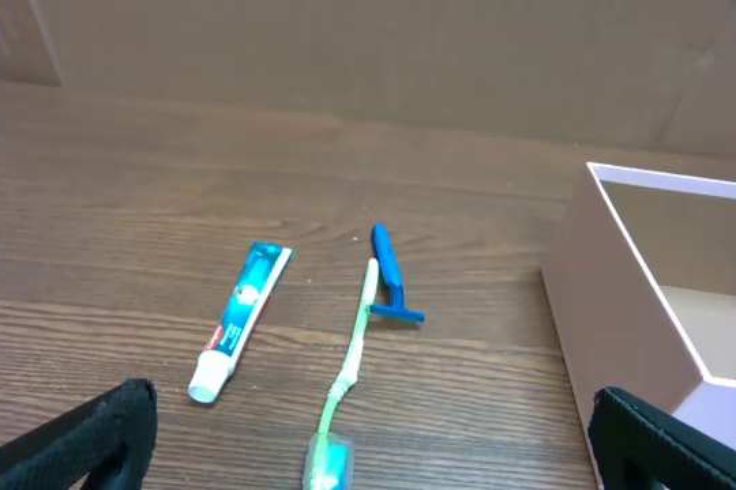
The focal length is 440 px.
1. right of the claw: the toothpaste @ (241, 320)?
Nope
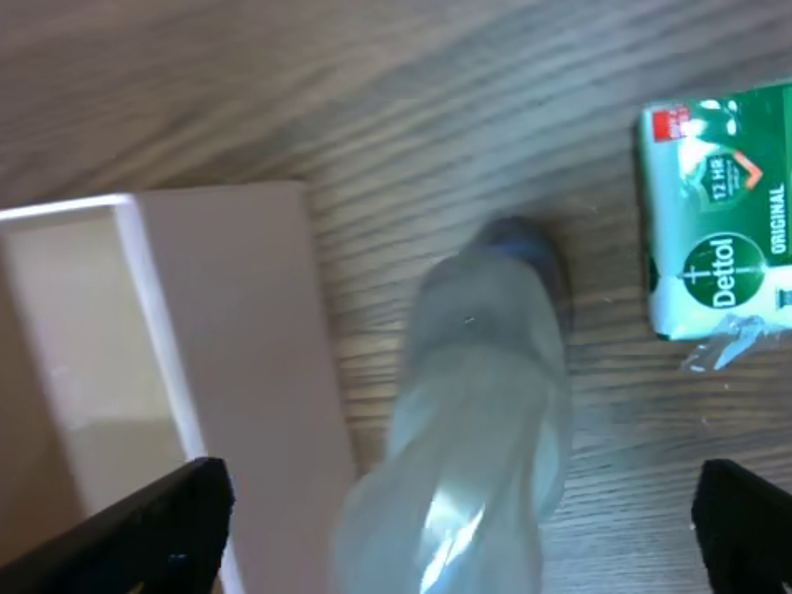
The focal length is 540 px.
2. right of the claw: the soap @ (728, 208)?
Yep
